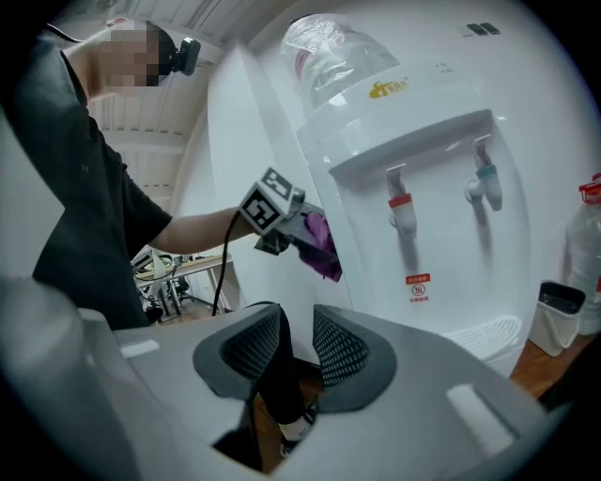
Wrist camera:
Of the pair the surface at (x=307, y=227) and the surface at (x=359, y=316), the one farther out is the surface at (x=307, y=227).
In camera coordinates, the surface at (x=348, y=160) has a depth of 15.6 cm.
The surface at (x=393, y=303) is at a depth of 17.5 cm.
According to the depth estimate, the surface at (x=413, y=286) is 15.8 cm from the camera.
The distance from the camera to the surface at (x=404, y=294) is 16.6 cm.
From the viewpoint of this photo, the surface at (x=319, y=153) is 17.6 cm away.
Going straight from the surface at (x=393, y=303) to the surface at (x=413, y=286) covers 4.0 cm.
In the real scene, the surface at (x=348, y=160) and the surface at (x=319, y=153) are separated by 4.3 cm, point to point.
